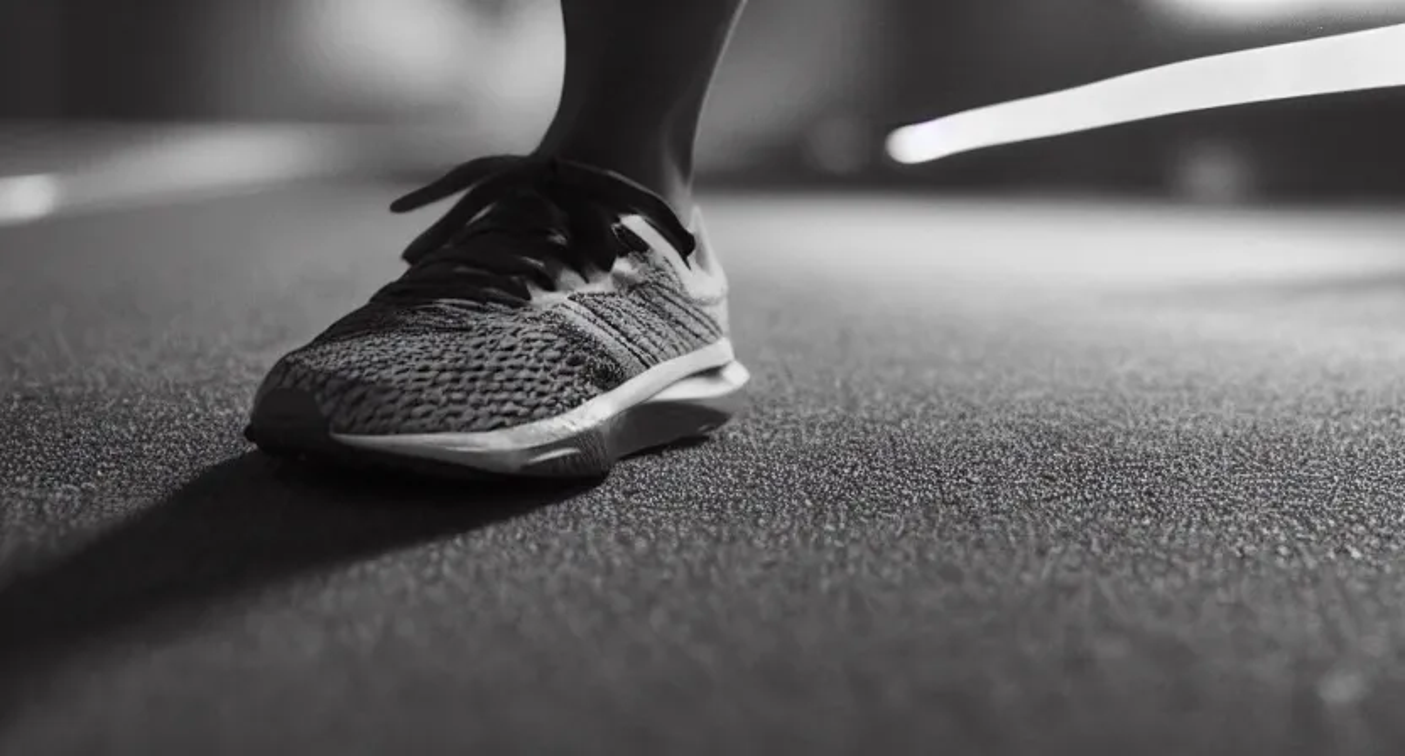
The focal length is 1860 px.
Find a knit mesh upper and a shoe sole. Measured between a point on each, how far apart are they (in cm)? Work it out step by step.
Knit mesh upper: pixel (488, 360), depth ≈ 81.6 cm
Shoe sole: pixel (539, 441), depth ≈ 81.1 cm
Gap across the image ≈ 4.2 cm
Depth gap = 81.6 - 81.1 = 0.5 cm
Distance = sqrt(gap across the image^2 + depth gap^2) = sqrt(4.2^2 + 0.5^2) = 4.2 cm
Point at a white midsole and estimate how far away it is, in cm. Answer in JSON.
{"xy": [564, 421], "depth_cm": 82.6}
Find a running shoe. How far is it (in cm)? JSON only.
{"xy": [519, 333], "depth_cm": 83.9}
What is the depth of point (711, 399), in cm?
94.8
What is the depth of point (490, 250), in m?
0.88
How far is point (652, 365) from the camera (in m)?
0.90
